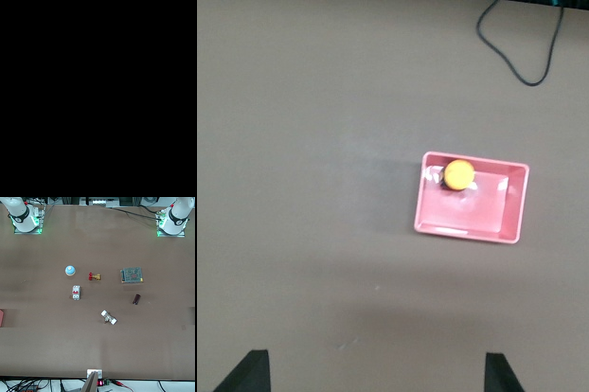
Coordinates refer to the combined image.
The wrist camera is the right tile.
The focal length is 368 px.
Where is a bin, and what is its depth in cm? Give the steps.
Pixel: (492, 203)
Opposite edges: (418, 191), (523, 205)
Size in the image = √((523 − 418)² + (205 − 191)²) = 106 px
True size ≈ 15.2 cm
Distance = focal length × true size / size in the image = 368 × 15.2 / 106 = 52.8 cm
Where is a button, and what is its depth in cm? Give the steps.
Pixel: (459, 175)
Opposite edges: (459, 159), (459, 190)
Size in the image = 190 − 159 = 31 px
True size ≈ 4.2 cm
Distance = focal length × true size / size in the image = 368 × 4.2 / 31 = 49.9 cm
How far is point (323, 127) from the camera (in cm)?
56.4
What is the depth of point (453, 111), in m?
0.562
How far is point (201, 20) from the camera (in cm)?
55.4
